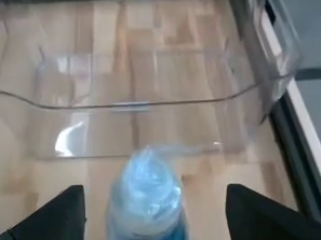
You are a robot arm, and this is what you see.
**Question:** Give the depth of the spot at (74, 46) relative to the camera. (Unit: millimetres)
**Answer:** approx. 436mm

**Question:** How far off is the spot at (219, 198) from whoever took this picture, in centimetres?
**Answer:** approx. 31.2cm

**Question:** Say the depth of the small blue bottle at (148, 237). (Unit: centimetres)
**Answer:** approx. 14.8cm

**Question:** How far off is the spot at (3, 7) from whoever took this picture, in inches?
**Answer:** approx. 13.2in

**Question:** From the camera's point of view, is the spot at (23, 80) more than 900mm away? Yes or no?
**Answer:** no

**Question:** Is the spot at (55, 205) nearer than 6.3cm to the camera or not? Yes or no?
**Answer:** no

